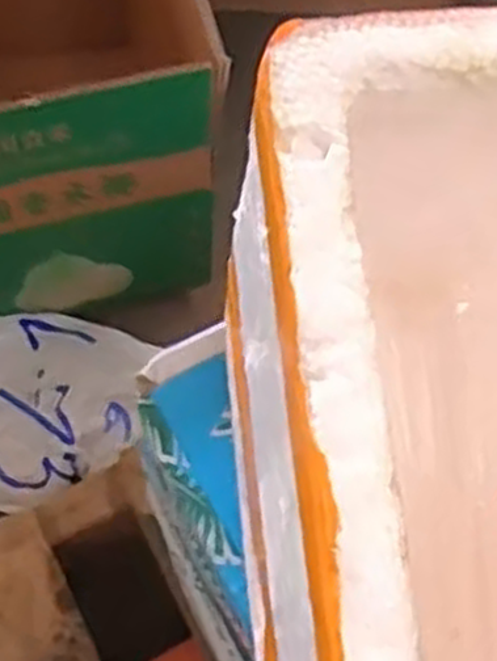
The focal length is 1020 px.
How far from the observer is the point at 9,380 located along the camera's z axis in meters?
0.855

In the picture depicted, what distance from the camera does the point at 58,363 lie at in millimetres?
840

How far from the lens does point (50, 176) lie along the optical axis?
708 mm

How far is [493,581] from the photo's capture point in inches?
14.37

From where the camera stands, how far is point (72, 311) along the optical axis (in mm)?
865

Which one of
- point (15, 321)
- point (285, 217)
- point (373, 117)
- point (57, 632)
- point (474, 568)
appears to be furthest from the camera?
point (15, 321)

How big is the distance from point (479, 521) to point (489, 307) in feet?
0.252

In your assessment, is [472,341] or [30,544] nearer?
[472,341]

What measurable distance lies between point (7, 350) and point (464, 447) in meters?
0.555

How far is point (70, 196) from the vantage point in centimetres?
74.1

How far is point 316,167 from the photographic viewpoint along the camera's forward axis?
0.268 meters

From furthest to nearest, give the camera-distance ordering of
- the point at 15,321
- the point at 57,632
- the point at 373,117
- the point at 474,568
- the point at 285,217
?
the point at 15,321 → the point at 57,632 → the point at 474,568 → the point at 373,117 → the point at 285,217

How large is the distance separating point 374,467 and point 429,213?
0.467 ft

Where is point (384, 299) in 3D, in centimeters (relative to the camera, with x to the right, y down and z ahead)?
(5.1, -1.1, 38.7)

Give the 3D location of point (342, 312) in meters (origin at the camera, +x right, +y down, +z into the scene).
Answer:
(0.023, -0.004, 0.254)

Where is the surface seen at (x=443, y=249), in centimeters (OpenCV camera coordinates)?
(6.9, -2.8, 36.7)

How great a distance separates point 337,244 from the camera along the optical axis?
10.28 inches

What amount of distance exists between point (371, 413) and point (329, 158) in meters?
0.069

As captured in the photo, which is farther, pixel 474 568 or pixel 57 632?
pixel 57 632

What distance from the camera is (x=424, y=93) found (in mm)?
288

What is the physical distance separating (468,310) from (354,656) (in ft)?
0.576

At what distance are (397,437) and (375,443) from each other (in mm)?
148

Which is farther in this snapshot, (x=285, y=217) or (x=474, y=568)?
(x=474, y=568)
